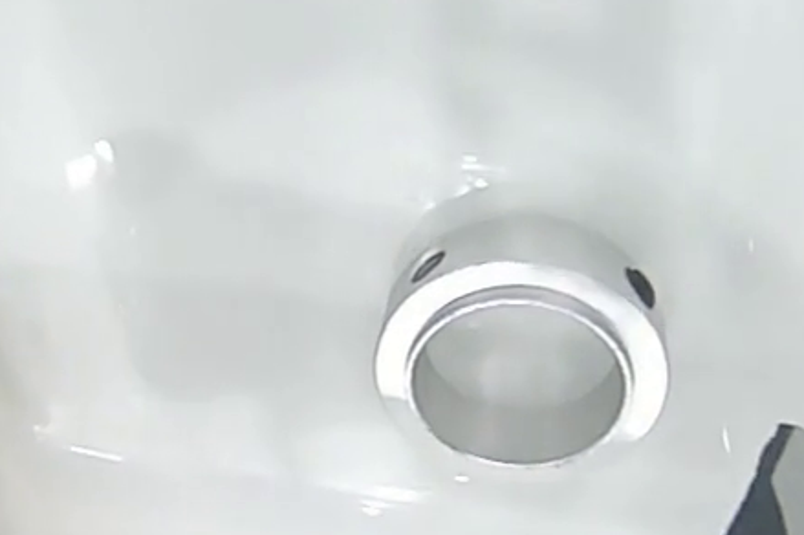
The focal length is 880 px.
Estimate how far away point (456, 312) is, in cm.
14.1
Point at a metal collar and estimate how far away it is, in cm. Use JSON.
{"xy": [515, 349], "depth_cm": 15.8}
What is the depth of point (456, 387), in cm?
16.7
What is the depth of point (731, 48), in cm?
12.1
